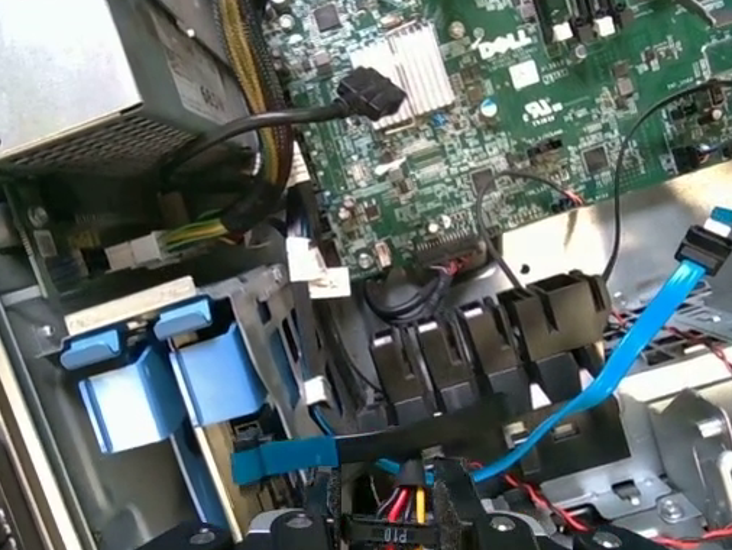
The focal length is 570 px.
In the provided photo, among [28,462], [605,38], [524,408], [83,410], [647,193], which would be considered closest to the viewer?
[28,462]

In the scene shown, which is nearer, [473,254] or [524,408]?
[524,408]

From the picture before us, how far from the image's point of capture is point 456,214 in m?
0.31

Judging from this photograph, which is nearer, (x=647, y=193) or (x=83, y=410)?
(x=83, y=410)

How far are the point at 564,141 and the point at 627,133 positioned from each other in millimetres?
32

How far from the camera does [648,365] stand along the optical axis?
0.798 ft

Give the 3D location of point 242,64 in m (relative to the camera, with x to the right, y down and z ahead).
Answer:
(-0.049, -0.083, 0.220)

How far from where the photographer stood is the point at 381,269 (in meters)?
0.31

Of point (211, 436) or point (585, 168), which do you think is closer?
point (211, 436)

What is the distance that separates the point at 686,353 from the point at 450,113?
15.8 cm

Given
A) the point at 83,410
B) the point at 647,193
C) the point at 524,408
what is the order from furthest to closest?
1. the point at 647,193
2. the point at 524,408
3. the point at 83,410

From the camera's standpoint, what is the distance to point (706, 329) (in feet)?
0.83

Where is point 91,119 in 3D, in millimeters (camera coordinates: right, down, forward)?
(-79, -45, 159)

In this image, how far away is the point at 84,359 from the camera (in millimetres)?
172

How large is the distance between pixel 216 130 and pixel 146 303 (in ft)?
0.25

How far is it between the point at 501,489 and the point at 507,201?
0.478ft

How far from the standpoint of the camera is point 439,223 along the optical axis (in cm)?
30.7

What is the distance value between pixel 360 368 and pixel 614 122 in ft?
0.61

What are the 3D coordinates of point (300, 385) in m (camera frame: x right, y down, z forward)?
(-0.027, 0.045, 0.232)

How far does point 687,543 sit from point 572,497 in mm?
73

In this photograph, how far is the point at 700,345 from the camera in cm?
23.7

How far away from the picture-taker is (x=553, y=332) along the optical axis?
0.779ft

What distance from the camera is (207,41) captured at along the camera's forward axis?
0.854 ft
